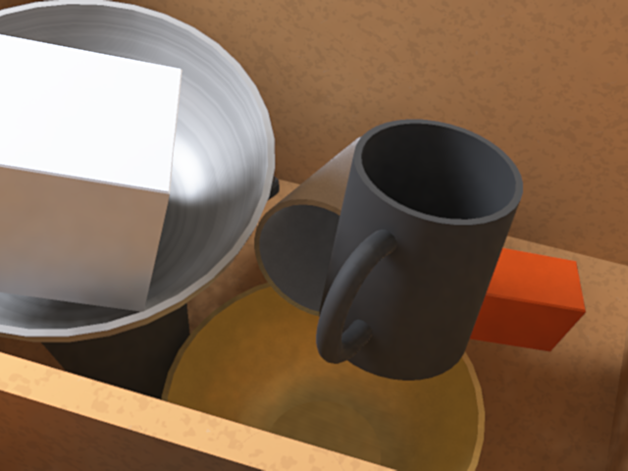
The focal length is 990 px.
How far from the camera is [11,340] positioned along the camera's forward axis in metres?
0.578

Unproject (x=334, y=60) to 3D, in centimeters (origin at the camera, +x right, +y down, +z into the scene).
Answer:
(1.1, -9.8, 55.9)

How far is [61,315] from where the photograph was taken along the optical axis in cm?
42.6

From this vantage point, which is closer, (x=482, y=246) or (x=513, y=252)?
(x=482, y=246)

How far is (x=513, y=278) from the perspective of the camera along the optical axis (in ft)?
1.618

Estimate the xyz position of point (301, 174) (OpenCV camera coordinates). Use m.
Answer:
(-0.008, -0.040, 0.644)

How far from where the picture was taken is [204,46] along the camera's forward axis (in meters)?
0.463

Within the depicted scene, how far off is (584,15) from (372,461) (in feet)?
0.828

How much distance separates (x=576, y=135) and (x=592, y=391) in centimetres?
14.3

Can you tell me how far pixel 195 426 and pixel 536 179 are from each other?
334 mm

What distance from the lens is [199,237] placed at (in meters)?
0.452

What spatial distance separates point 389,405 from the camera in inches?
21.42

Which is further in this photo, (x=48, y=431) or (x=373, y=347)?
(x=373, y=347)

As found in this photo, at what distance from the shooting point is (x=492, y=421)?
547mm

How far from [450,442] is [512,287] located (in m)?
0.087

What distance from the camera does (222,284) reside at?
0.603 metres
